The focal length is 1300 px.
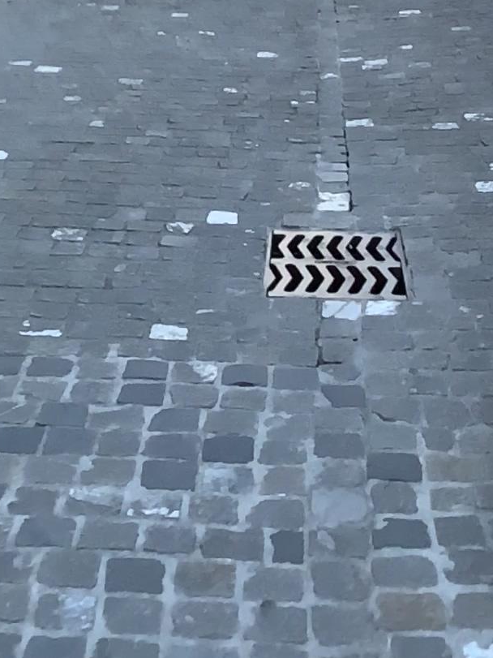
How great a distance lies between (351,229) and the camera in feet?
12.4

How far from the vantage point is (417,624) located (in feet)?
6.92

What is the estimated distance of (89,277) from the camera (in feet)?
11.2

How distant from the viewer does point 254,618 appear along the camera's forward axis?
212 centimetres

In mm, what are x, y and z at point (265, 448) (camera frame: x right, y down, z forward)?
(37, 228, 2608)

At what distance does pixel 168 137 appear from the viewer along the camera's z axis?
4.53m

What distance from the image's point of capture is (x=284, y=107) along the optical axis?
487cm

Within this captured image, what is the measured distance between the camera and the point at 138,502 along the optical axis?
7.91 feet

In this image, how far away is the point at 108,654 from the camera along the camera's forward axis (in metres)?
2.03

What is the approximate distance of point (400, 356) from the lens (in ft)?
9.84
